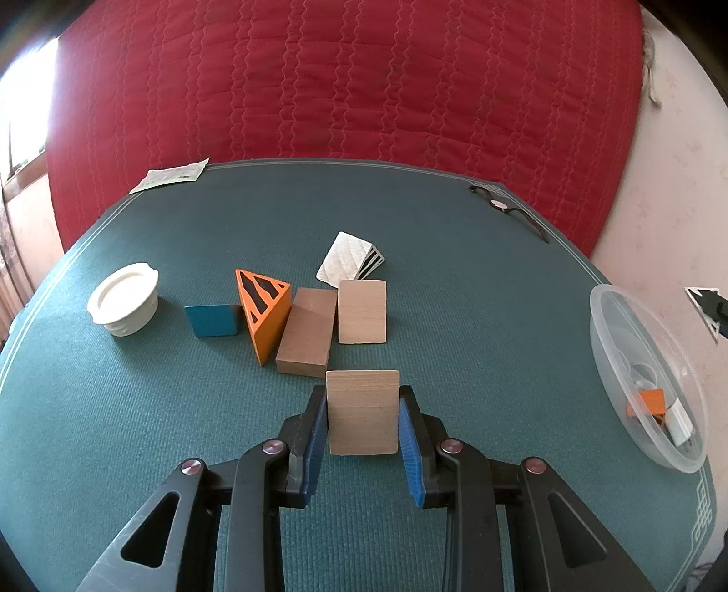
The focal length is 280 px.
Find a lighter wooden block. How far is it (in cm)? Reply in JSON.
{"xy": [363, 310], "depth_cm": 16.9}
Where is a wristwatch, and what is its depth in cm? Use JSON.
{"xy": [502, 206], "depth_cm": 39.5}
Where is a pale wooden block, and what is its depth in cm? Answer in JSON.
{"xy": [363, 411], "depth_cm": 10.8}
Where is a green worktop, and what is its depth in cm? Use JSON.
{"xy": [136, 432], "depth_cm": 10.4}
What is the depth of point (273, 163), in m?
0.424
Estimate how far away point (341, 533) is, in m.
0.094
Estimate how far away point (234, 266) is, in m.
0.209
